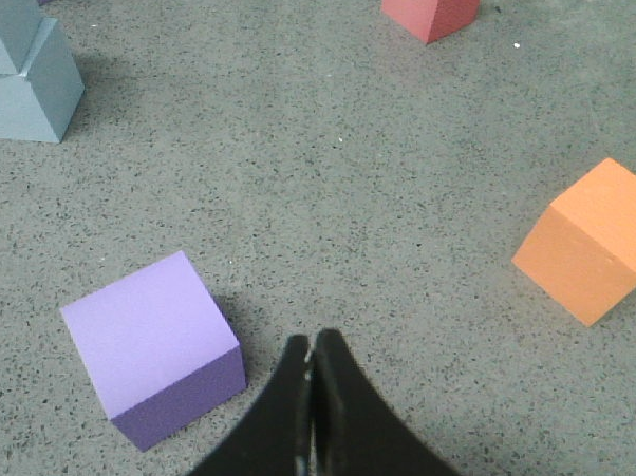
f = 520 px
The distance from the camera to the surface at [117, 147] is 37 cm.
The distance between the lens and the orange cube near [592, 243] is 28 cm.
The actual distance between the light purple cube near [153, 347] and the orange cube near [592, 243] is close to 23 cm.
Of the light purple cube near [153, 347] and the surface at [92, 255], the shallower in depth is the light purple cube near [153, 347].
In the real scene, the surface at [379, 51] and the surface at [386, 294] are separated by 24 cm, point to point.
